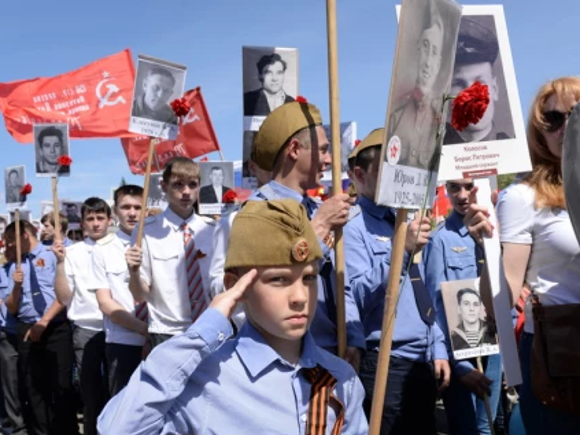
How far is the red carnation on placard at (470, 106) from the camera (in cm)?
207.4
